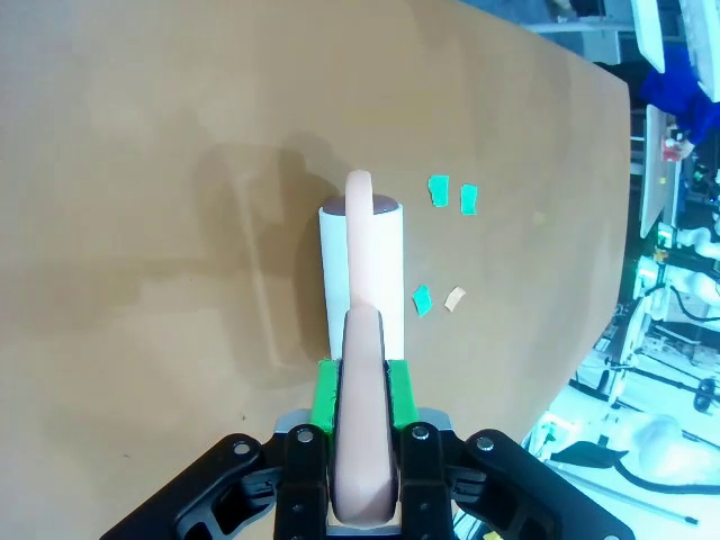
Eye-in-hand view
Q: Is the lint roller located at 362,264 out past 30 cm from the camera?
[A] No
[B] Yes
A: [A] No
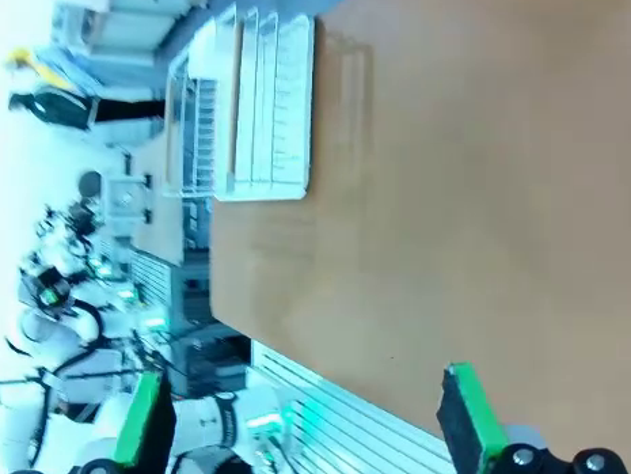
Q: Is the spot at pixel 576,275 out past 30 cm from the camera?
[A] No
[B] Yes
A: [B] Yes
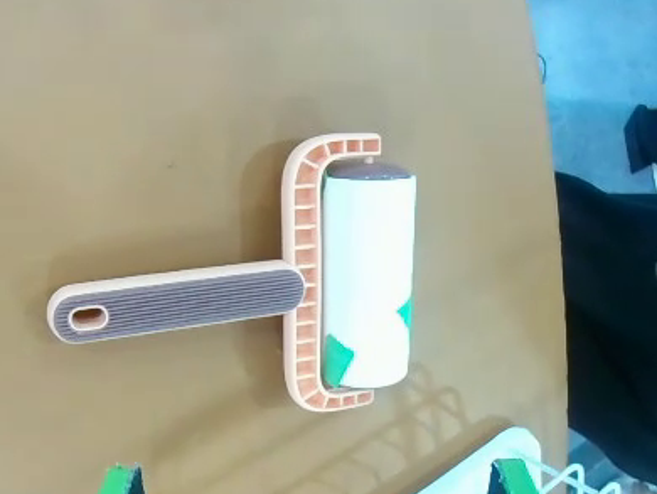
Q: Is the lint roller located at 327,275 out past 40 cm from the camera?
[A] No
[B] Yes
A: [A] No
